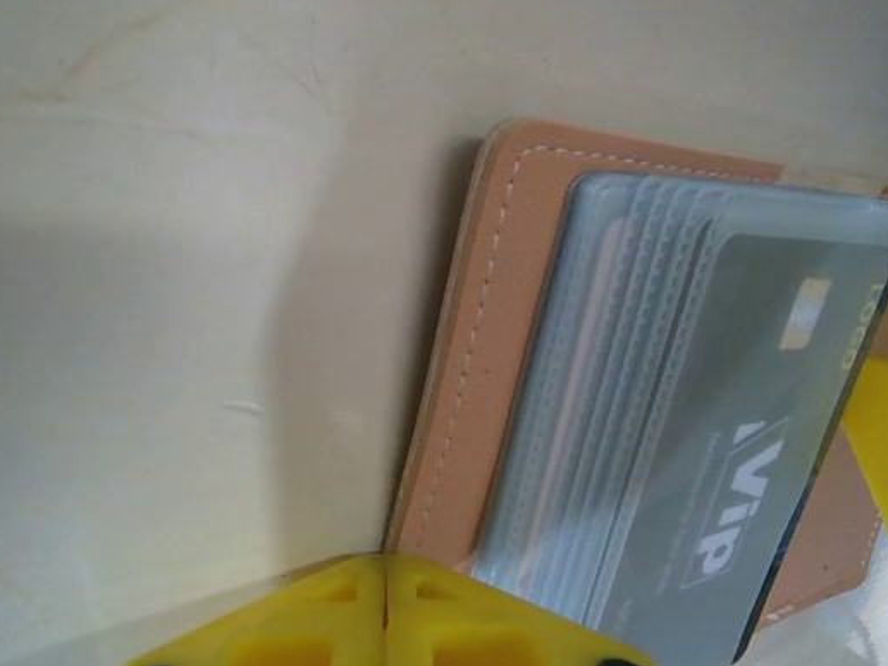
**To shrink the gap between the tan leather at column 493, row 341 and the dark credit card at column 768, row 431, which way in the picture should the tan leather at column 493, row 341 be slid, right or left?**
right

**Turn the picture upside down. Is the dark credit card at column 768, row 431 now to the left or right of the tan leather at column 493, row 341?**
left

